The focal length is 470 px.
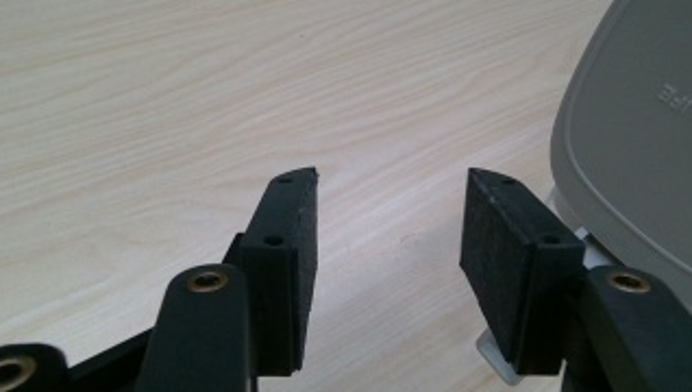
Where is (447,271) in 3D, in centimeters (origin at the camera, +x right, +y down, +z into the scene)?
(5.1, 3.8, 23.8)

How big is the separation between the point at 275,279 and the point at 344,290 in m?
0.150

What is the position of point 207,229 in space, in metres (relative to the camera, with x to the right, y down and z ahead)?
(-0.070, 0.017, 0.242)

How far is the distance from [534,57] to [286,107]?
0.201 metres

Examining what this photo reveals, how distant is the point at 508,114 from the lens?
0.319 metres

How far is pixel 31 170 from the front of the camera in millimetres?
257

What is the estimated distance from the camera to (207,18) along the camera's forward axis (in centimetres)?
35.8

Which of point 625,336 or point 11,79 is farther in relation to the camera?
point 11,79

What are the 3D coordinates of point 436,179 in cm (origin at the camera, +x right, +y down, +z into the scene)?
(5.3, -0.9, 27.6)

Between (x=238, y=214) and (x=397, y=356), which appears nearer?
(x=397, y=356)

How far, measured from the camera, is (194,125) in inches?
11.35

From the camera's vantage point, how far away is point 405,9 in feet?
1.279

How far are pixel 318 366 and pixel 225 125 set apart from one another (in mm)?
158

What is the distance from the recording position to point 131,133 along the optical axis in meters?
0.279

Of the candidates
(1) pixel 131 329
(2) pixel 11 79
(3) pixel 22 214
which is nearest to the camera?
(1) pixel 131 329

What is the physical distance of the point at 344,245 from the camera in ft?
0.796

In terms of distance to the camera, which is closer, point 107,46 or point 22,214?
point 22,214

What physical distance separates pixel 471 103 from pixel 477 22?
105 mm

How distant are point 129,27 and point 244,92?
109 mm

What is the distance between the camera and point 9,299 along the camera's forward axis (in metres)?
0.211

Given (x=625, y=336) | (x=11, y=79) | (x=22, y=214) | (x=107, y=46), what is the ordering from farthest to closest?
(x=107, y=46), (x=11, y=79), (x=22, y=214), (x=625, y=336)

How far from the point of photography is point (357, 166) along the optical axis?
0.909 feet

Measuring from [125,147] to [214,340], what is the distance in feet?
0.791
